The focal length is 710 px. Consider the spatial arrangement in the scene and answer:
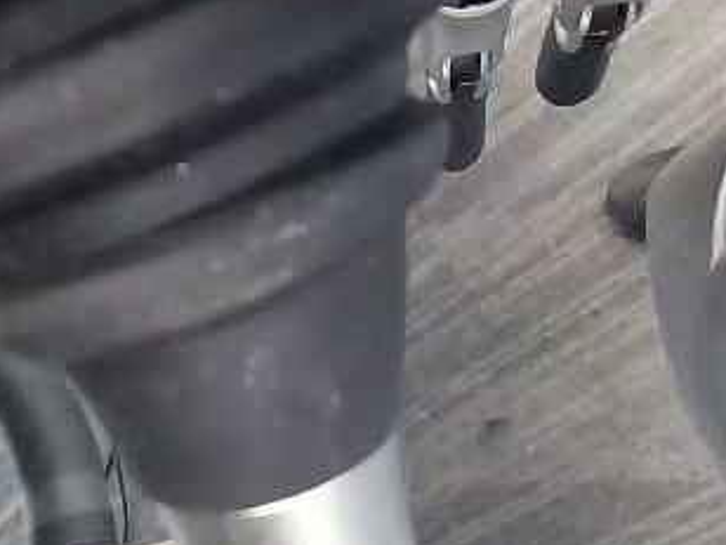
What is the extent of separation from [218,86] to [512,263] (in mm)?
570

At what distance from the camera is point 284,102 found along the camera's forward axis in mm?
53

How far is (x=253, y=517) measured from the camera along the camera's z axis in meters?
0.061

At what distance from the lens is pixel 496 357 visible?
0.603 m

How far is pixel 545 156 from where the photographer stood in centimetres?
60.3

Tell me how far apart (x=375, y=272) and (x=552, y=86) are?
16.5 centimetres

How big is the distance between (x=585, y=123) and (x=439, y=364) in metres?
0.216

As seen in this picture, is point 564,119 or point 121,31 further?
point 564,119

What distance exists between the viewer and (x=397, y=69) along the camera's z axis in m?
0.059

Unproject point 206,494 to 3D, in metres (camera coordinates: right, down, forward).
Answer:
(-0.013, 0.019, 0.060)

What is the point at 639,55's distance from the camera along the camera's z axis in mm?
586

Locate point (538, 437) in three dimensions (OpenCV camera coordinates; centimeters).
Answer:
(13.8, 13.2, 58.8)

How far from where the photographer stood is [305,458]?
6.1cm

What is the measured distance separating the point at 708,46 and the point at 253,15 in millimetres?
593

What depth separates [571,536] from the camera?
57.4 centimetres

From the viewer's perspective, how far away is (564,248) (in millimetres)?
594

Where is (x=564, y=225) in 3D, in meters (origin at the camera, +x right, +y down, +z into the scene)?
(0.153, -0.034, 0.596)

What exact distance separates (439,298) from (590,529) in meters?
0.214

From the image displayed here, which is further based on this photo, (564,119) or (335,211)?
(564,119)

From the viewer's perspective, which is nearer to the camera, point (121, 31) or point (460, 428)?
point (121, 31)

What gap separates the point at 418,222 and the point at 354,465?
0.574 meters
